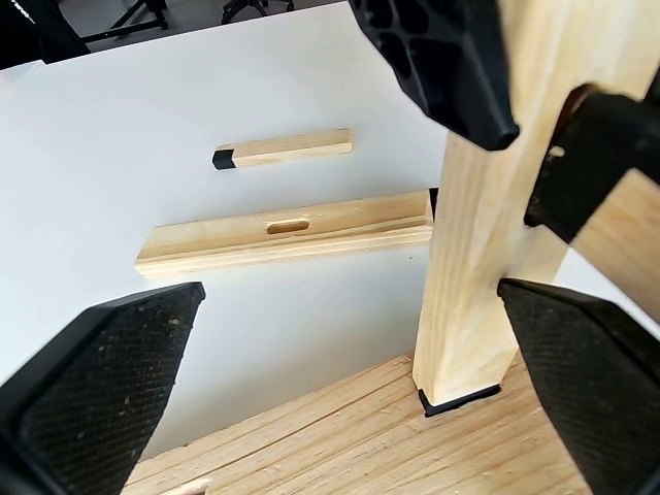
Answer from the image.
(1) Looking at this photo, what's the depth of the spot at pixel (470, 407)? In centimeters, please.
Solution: About 15.0 cm.
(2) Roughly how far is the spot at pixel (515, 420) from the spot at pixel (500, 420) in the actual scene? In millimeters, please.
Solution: About 7 mm.
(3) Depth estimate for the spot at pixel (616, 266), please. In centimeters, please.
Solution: About 6.4 cm.
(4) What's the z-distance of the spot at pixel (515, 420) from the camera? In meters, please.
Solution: About 0.146 m.
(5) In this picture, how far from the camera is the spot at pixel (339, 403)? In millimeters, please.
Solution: About 152 mm.
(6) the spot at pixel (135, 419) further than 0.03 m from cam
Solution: Yep.
